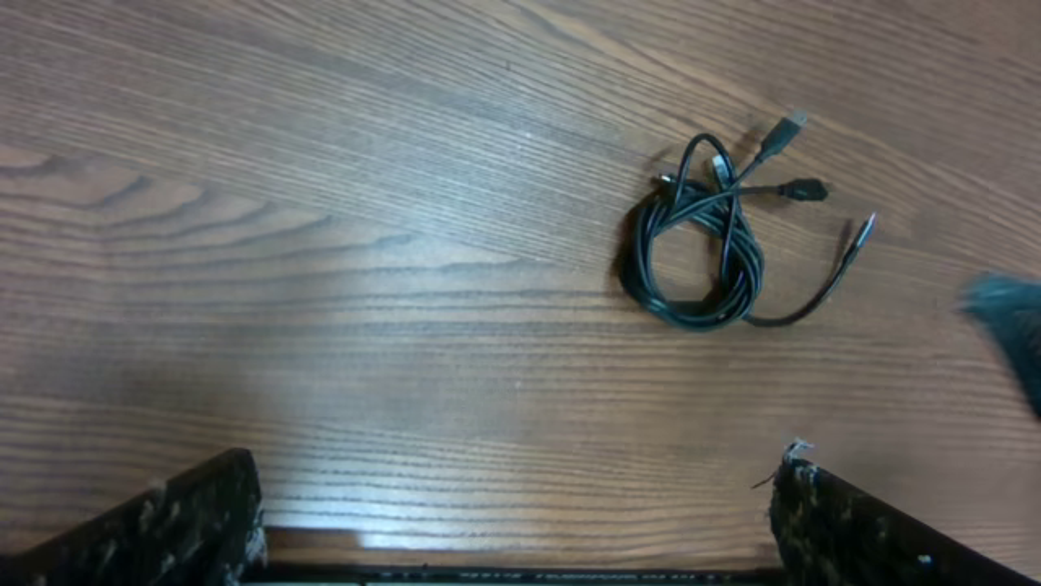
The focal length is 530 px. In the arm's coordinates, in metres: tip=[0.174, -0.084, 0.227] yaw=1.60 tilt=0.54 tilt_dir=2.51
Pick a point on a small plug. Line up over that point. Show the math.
Small plug: pixel (804, 189)
Spot straight below the gripper: (385, 333)
Error right in the picture ≈ 0.283 m
Error up in the picture ≈ 0.098 m
Picture right, in the arm's axes = (cos(yaw), sin(yaw)) = (cos(1.60), sin(1.60)) = (-0.029, 1.000)
Picture up, in the arm's axes = (-sin(yaw), cos(yaw)) = (-1.000, -0.029)
Move = error right * picture right + error up * picture up = 0.283 * (-0.029, 1.000) + 0.098 * (-1.000, -0.029) = (-0.106, 0.280) m
Goal = tip + move = (0.174, -0.084) + (-0.106, 0.280) = (0.068, 0.196) m
Distance to move = sqrt((-0.106)^2 + 0.280^2) = 0.299 m
Lined up before moving (within 0.02 m)? 0.299 >= 0.02, so no
